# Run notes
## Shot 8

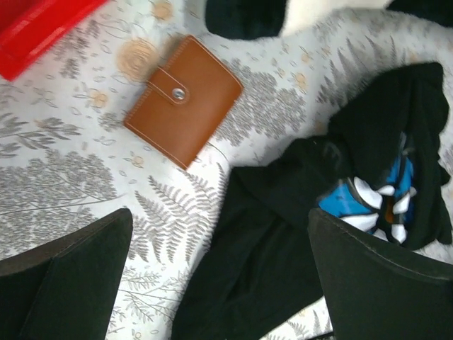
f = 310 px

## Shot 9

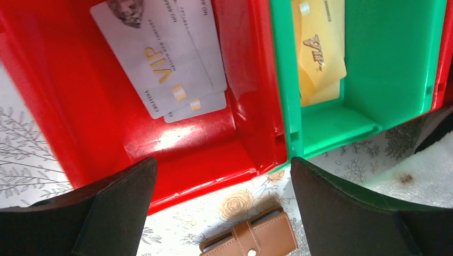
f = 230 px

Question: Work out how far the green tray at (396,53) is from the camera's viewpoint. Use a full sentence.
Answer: The green tray at (396,53) has a depth from the camera of 0.182 metres.

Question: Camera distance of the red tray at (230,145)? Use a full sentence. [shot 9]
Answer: Looking through the camera, the red tray at (230,145) is about 0.212 metres away.

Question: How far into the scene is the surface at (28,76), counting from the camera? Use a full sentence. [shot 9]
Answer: From the lens, the surface at (28,76) is about 0.098 metres away.

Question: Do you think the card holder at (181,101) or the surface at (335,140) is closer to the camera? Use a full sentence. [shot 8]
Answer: Checking the card holder at (181,101) against the surface at (335,140), the one with less depth is the card holder at (181,101).

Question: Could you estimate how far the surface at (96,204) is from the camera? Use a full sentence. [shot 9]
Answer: From the lens, the surface at (96,204) is about 0.079 metres away.

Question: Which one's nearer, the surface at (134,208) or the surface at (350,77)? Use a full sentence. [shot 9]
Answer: Of the surface at (134,208) and the surface at (350,77), the camera is closer to the surface at (134,208).

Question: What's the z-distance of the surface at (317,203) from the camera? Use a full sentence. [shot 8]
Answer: The surface at (317,203) has a depth from the camera of 0.330 metres.

